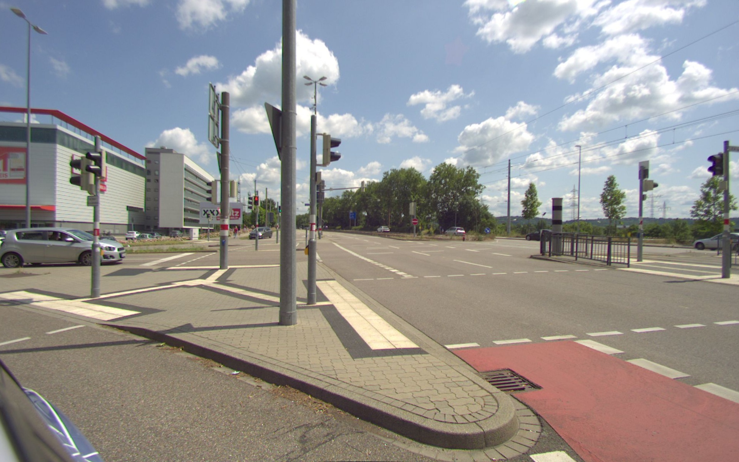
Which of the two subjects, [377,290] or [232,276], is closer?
[377,290]

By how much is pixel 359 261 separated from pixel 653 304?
10.9 metres

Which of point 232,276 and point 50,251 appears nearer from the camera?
point 232,276

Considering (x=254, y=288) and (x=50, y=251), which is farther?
(x=50, y=251)

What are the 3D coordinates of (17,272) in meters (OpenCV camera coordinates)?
(-11.81, 1.40, 13.12)

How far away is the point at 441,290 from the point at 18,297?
980cm

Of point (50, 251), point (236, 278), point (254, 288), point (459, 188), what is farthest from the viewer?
point (459, 188)

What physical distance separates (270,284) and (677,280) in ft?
35.0

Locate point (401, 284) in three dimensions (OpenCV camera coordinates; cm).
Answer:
(95, 137, 981)

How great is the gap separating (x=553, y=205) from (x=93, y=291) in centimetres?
1681

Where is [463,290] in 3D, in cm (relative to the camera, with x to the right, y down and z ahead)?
(231, 136, 885)

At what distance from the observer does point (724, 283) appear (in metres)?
9.22

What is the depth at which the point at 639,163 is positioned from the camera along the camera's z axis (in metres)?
14.4

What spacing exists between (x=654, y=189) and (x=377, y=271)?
1071cm

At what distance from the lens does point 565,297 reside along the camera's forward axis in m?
7.69

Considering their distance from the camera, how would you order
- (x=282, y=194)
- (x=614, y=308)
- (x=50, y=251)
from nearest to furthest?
(x=282, y=194) < (x=614, y=308) < (x=50, y=251)

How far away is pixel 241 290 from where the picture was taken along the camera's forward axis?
9507 mm

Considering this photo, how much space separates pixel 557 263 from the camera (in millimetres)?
14297

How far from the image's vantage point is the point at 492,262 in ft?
49.4

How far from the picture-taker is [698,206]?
38.5 meters

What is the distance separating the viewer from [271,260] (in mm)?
18184

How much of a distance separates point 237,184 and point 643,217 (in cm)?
1512

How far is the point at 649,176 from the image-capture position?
1412cm
